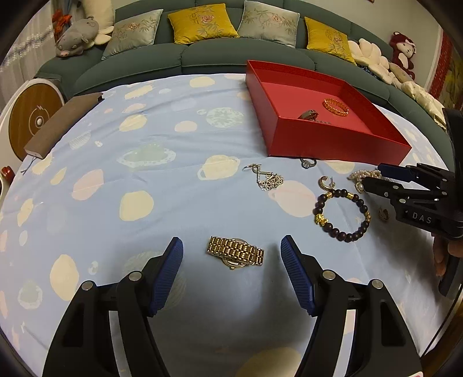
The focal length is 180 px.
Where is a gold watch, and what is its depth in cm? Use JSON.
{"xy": [236, 252], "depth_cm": 11.6}
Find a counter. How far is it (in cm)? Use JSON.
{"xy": [162, 186], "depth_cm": 15.8}
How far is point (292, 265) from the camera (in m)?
0.094
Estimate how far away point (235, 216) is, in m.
0.144
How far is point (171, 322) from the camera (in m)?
0.094
